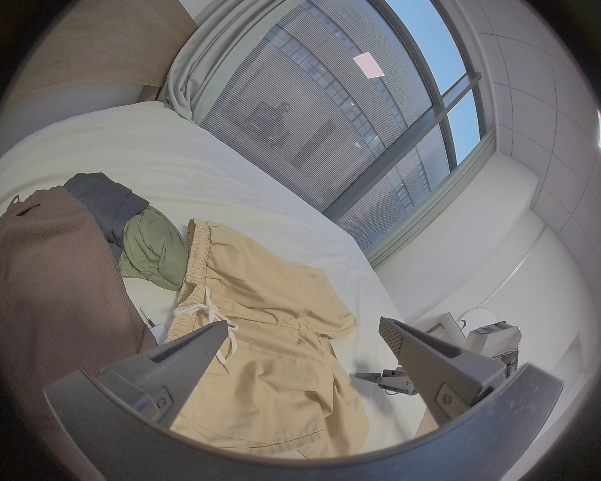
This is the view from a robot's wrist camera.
Input: Is it the case that the spot at pixel <224, 356> is closer to the camera than the spot at pixel <437, 285>?
Output: Yes.
Input: Determine whether the spot at pixel <213, 180> is positioned farther from the camera than the spot at pixel <329, 126>.
Output: No.
Input: Do you think the spot at pixel <280, 95> or the spot at pixel <318, 209> is closer to the camera?
Output: The spot at pixel <280, 95>.
Input: How far does the camera sit from the spot at pixel <345, 249>?
Output: 1.075 m.
